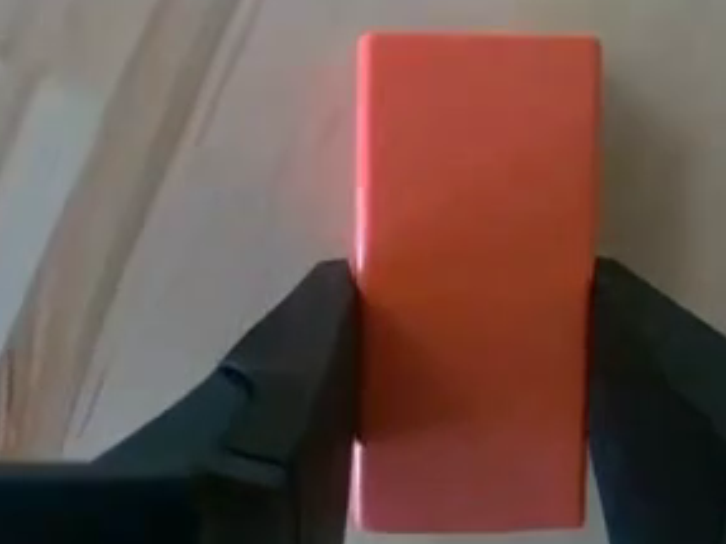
the orange bar width estimate: 2.6 centimetres.
the orange bar estimated length: 5.5 centimetres.
the orange bar camera range: 9.0 centimetres.
